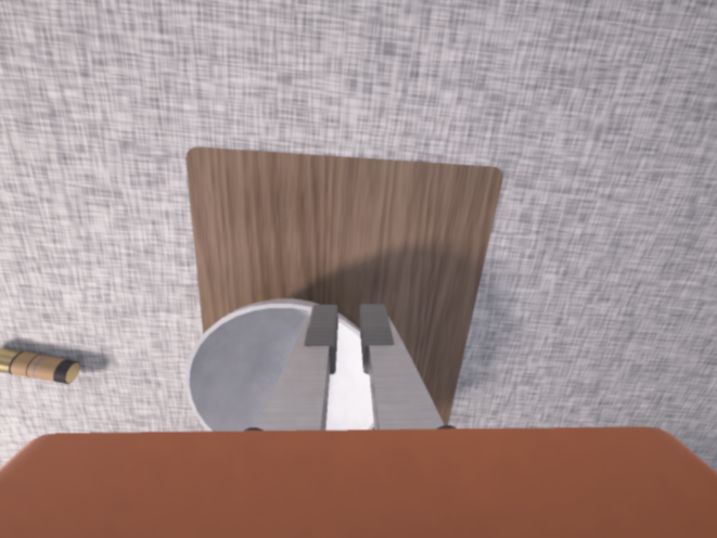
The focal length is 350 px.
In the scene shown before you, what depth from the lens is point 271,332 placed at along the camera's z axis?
11.11 inches

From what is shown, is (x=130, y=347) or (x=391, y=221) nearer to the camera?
(x=391, y=221)

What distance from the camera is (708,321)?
0.300 metres

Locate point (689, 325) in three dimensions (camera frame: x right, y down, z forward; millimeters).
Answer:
(276, 47, 301)

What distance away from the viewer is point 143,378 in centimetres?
30.0

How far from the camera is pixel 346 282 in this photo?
0.272m

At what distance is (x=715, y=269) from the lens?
0.282 meters

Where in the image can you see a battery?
(29, 364)

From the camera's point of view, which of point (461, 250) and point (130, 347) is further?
point (130, 347)

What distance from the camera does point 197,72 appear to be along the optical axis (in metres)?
0.212

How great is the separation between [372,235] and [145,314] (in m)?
0.193

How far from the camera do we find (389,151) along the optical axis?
23.6cm

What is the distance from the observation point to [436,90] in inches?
8.78

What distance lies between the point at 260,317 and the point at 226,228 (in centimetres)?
7.3

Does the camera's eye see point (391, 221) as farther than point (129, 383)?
No

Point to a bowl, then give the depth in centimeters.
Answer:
(255, 364), 29.3 centimeters

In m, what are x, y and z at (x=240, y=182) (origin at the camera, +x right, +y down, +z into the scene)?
(-0.083, -0.061, 0.239)

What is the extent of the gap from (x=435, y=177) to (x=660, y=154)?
0.508 ft

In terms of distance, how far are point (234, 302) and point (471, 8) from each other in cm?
25.6
